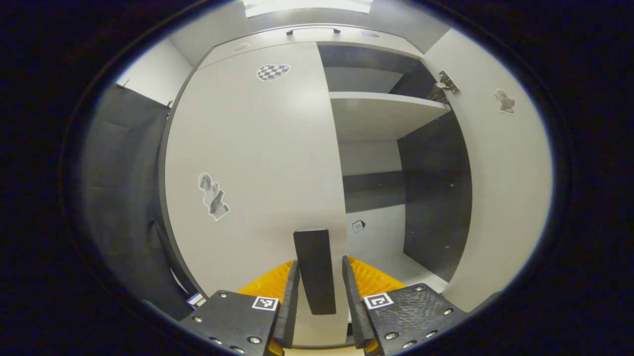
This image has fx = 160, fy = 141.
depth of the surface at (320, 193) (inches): 6.3
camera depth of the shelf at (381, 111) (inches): 10.1
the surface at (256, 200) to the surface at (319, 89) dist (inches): 6.7
